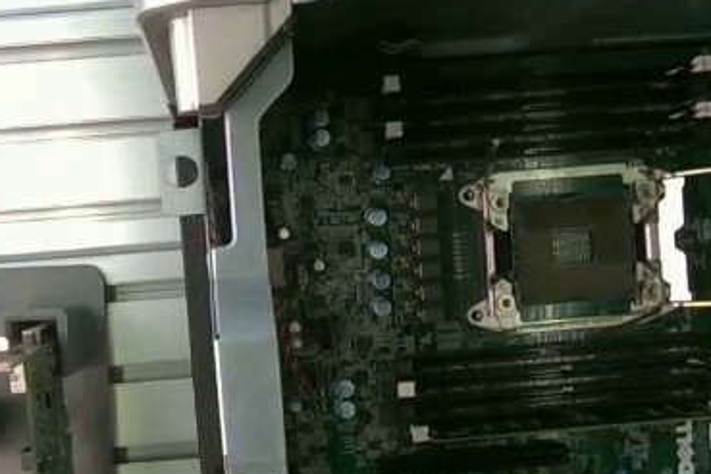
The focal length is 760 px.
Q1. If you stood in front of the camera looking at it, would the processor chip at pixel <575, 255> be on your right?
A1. No.

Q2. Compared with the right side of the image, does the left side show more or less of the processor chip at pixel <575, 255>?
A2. Less.

